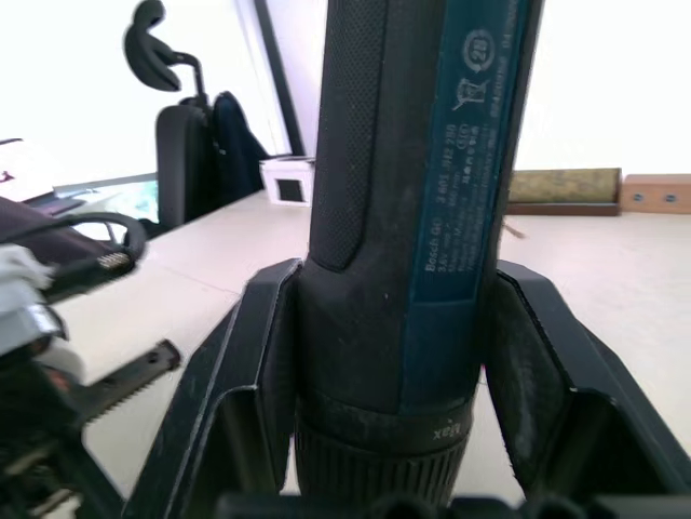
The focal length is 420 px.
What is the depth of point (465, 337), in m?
0.073
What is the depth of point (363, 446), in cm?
7.8
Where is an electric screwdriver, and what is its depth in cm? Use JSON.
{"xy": [425, 80], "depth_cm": 6.0}
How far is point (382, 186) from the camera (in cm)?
6.5
